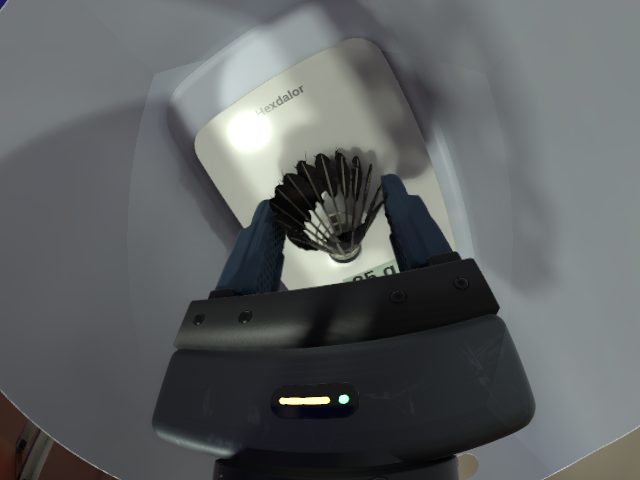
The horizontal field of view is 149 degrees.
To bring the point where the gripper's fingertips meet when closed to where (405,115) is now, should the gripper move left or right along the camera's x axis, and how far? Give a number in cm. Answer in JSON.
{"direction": "right", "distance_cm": 5.7}

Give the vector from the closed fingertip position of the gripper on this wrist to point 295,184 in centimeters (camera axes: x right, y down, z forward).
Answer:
(-2.3, -1.5, 0.5)

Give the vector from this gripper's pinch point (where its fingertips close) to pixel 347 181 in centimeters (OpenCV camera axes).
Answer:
(1.2, -1.7, 0.6)

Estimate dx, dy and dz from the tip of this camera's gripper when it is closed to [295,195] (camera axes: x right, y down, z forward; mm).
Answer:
(-23, -7, 6)

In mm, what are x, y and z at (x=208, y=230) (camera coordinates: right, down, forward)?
(-101, -9, 206)

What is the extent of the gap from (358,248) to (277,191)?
0.253ft

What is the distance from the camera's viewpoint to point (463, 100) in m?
0.121

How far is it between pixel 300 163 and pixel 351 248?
0.063 metres

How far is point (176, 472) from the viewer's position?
0.265ft

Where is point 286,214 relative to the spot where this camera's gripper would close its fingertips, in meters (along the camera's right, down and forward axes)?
(-0.028, 0.006, 0.000)

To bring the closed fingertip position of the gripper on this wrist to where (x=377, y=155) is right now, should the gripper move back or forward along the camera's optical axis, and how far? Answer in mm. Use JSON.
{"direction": "forward", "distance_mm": 24}

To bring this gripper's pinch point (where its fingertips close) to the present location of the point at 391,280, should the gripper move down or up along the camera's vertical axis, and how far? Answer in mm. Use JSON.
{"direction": "down", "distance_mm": 33}

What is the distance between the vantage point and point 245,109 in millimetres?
164

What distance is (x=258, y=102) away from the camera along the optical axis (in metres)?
0.161

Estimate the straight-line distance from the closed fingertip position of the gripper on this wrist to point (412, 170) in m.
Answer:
0.079

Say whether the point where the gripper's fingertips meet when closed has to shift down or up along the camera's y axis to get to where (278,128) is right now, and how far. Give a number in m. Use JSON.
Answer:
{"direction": "up", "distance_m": 0.062}

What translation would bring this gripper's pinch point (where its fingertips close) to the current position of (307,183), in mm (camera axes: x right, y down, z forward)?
(-15, -15, 5)

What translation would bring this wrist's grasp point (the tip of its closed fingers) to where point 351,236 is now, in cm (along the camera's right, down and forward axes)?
(1.0, 2.0, -2.4)

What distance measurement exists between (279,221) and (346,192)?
0.055 meters

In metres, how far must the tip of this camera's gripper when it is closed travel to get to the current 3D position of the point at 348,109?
0.075
